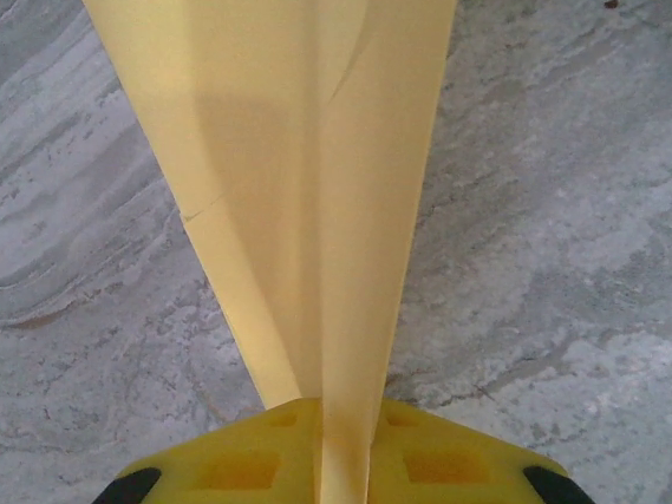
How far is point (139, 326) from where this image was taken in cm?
11.3

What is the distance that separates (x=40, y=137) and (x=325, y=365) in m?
0.094

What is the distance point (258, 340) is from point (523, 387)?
2.24 inches

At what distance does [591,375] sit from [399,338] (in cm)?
3.7

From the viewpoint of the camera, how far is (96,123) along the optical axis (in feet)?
0.374

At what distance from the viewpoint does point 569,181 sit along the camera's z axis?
0.286 ft

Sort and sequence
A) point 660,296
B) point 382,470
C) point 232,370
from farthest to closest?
1. point 232,370
2. point 660,296
3. point 382,470

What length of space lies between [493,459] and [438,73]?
0.071 meters

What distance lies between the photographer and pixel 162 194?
110 millimetres

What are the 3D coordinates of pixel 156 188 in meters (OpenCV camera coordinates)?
(-0.043, -0.015, 0.110)

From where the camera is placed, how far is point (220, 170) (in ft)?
0.347

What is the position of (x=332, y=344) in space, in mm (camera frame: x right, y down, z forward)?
(-1, 20, 100)

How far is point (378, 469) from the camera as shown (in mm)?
64

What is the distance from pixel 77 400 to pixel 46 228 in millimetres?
46

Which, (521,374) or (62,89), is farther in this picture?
(62,89)

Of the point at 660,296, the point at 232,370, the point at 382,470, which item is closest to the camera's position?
the point at 382,470

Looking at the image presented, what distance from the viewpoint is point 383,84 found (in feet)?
0.312

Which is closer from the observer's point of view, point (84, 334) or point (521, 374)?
point (521, 374)

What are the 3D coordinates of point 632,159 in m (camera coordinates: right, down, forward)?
(0.054, -0.017, 0.084)

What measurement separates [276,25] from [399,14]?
0.027 meters

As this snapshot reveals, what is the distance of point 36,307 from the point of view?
0.398 feet

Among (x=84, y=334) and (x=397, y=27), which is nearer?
(x=397, y=27)

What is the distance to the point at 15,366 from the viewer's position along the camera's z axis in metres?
0.124
